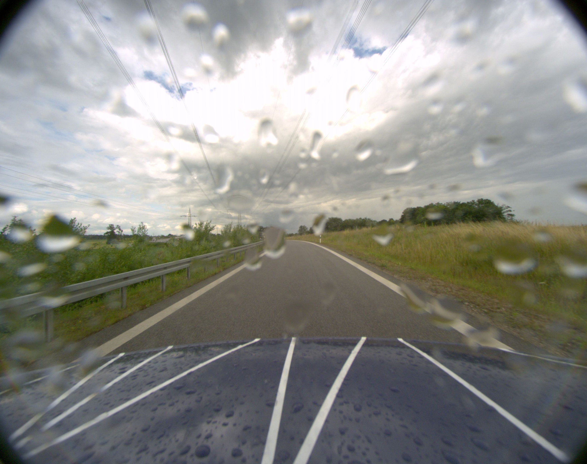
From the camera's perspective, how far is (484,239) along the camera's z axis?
1001 cm

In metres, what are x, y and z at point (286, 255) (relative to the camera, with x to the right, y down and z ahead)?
(-0.62, 1.53, 15.17)

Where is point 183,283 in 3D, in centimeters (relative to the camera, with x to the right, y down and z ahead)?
(-392, 173, 729)

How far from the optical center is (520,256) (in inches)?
291

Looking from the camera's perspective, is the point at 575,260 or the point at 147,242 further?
the point at 147,242

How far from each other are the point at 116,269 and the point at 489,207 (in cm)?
10751

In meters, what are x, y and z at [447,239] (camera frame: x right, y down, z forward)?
(9.06, 0.32, 12.22)

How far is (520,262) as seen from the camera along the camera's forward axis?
7422 millimetres

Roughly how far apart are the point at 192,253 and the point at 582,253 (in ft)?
54.5

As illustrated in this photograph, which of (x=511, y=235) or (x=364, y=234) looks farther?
(x=364, y=234)

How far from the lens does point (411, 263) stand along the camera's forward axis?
36.6ft

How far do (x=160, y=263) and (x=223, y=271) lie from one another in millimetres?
2730

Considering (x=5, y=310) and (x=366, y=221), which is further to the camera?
(x=366, y=221)

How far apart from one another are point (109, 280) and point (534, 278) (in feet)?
44.8

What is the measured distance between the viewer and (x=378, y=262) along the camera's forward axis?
10.7 metres

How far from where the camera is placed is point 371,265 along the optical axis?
31.4ft

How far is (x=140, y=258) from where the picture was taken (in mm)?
8340

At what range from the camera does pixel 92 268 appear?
6266 millimetres

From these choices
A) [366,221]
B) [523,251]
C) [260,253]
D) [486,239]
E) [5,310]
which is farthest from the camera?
[366,221]

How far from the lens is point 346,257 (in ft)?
40.1

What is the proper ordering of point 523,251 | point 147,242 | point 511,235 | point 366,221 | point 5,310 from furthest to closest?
point 366,221 → point 147,242 → point 511,235 → point 523,251 → point 5,310

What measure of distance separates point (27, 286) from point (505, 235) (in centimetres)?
1599

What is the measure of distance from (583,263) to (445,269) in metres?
3.65
